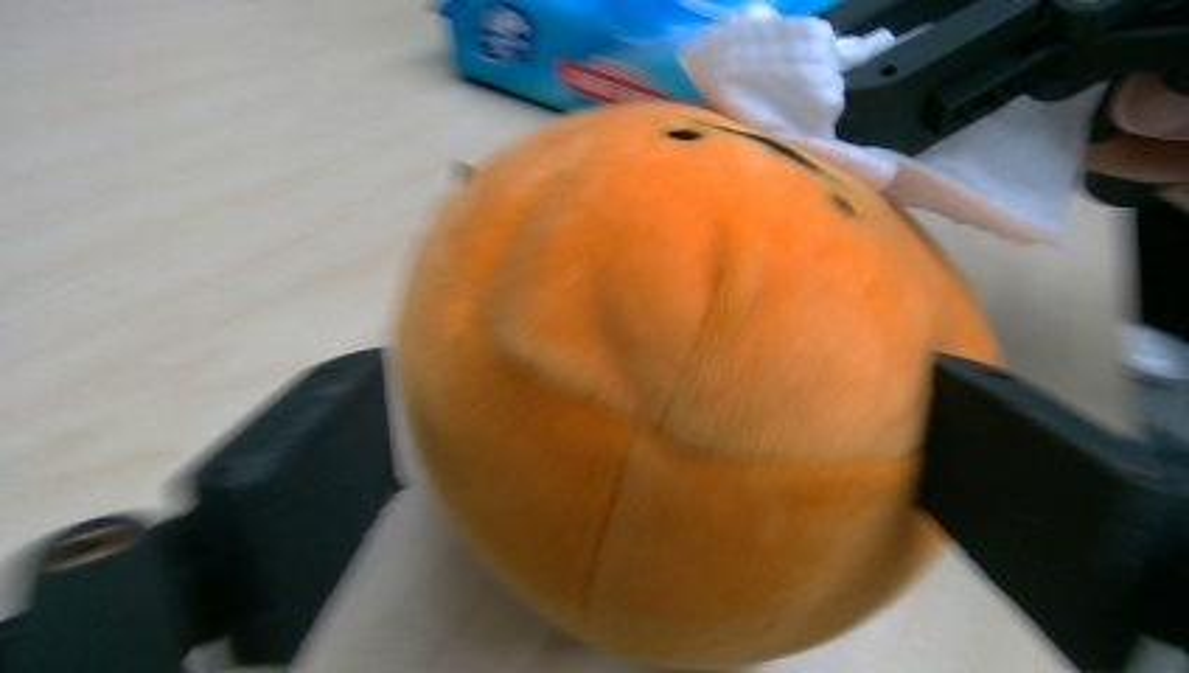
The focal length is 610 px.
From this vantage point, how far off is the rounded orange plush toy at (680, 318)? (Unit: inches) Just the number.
3.2
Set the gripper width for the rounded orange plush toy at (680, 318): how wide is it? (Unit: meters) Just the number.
0.076
